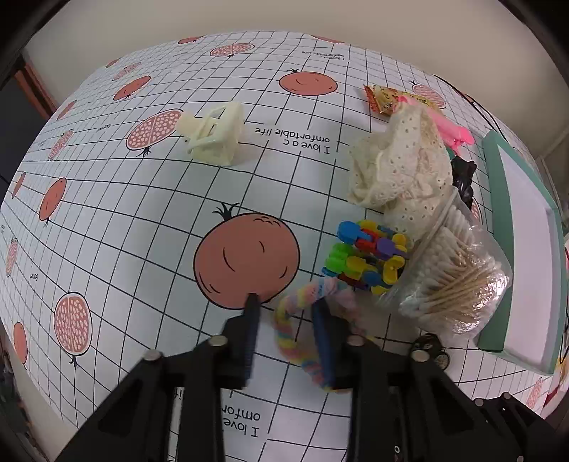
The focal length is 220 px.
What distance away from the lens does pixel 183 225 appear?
150mm

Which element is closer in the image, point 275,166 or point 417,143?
point 417,143

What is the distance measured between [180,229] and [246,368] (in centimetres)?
11.6

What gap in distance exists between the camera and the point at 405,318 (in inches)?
5.12

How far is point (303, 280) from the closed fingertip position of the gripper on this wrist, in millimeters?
20

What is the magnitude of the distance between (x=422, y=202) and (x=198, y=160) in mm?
175

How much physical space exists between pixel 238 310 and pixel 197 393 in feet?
0.265

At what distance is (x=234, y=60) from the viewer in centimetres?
23.5

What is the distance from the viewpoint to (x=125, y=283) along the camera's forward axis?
0.135 metres

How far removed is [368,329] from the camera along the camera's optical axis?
129mm

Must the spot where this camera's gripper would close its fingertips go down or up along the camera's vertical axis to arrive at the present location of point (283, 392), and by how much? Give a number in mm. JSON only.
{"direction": "down", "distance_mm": 59}

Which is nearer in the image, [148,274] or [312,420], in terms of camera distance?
[312,420]

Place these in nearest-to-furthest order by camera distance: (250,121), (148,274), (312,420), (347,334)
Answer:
(347,334) → (312,420) → (148,274) → (250,121)

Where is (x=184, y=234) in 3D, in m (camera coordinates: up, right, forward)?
(0.008, -0.072, 0.148)

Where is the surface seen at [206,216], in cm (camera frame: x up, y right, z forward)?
(2.0, -5.6, 15.2)

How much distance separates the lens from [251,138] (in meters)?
0.177

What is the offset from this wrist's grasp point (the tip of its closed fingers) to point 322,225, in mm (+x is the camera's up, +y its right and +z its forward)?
(48, 28, 20)

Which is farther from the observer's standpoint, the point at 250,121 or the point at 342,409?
the point at 250,121

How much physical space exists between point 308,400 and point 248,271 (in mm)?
95

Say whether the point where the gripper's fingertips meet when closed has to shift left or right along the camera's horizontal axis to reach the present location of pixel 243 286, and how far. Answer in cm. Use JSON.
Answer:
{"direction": "left", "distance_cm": 2.6}

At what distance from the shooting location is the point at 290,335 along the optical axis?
119mm

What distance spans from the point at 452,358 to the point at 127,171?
33.8 cm

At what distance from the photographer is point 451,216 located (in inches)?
4.25

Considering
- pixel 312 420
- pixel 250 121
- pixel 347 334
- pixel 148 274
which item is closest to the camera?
pixel 347 334

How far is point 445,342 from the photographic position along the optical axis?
12.3 centimetres

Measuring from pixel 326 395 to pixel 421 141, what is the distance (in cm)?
18.1

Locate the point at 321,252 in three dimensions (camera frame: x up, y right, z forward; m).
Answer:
(-0.006, 0.025, 0.145)
